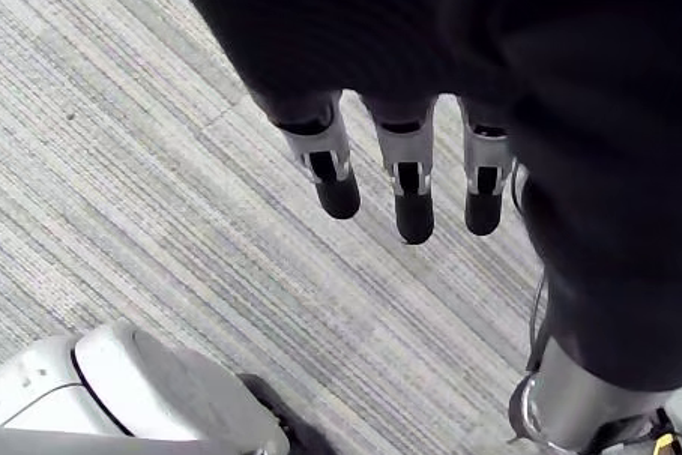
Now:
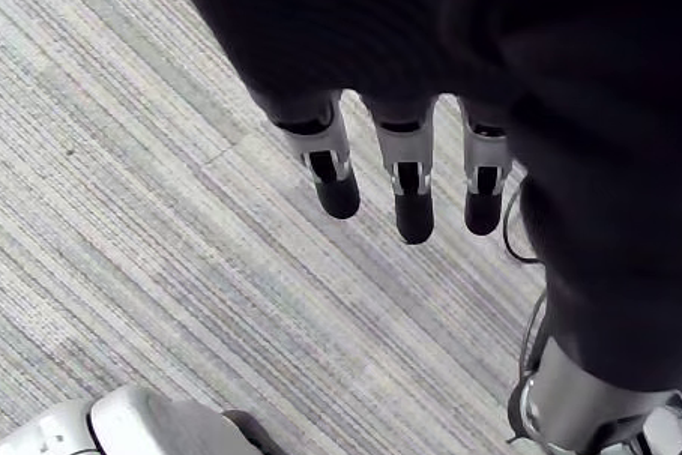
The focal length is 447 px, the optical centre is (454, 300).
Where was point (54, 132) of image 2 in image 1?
[54, 97]
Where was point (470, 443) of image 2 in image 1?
[482, 405]
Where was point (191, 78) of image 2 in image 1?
[188, 38]
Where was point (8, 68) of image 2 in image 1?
[5, 32]
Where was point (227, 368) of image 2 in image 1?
[236, 332]
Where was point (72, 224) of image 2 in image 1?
[77, 189]
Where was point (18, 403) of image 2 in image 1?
hidden
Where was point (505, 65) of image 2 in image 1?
on the gripper
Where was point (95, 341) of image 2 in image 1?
[105, 306]
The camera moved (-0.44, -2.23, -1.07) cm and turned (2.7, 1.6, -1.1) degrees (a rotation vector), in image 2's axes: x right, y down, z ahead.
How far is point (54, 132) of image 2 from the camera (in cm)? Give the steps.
Same point in image 1: (54, 97)
Lens distortion: small
With the camera's turn undone = (54, 97) rotated by (-2.7, -1.6, 1.1) degrees = (43, 109)
Shift in y = 109 − 132 = -23 px
Pixels from centre = 109 − 300 = -191 px
Depth = (focal length × move down − pixels from centre × move ahead) ÷ shift = (447 × (-2.23) − (-191) × (-1.07)) ÷ (-23) = (-996.81 − 204.37) ÷ (-23) = -1201.18 ÷ (-23) = 52.2 cm
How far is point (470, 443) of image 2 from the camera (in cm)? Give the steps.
Same point in image 1: (482, 405)
Lens distortion: small
With the camera's turn undone = (482, 405) rotated by (-2.7, -1.6, 1.1) degrees = (468, 428)
Shift in y = 428 − 443 = -15 px
Pixels from centre = 428 − 300 = 128 px
Depth = (focal length × move down − pixels from centre × move ahead) ÷ shift = (447 × (-2.23) − 128 × (-1.07)) ÷ (-15) = (-996.81 − (-136.96)) ÷ (-15) = -859.85 ÷ (-15) = 57.3 cm
